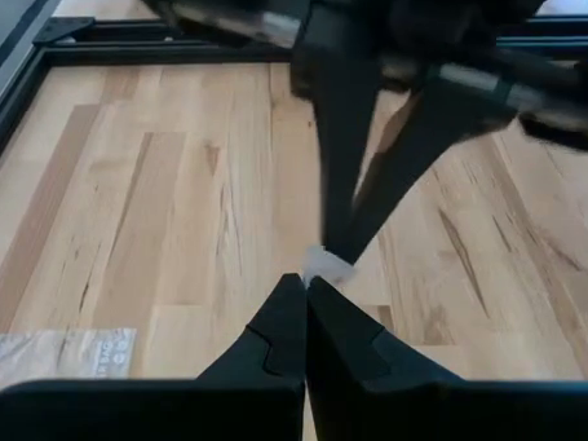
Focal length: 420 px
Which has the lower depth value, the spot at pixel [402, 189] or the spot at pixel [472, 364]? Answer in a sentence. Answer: In this photo, of the spot at pixel [402, 189] and the spot at pixel [472, 364], the one closer to the camera is the spot at pixel [402, 189].
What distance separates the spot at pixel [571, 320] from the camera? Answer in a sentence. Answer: In camera coordinates, the spot at pixel [571, 320] has a depth of 31.2 cm.
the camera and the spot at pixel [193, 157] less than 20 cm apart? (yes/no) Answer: no
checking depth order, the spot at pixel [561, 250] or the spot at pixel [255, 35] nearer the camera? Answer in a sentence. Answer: Between the spot at pixel [561, 250] and the spot at pixel [255, 35], the one that comes first in depth is the spot at pixel [255, 35].
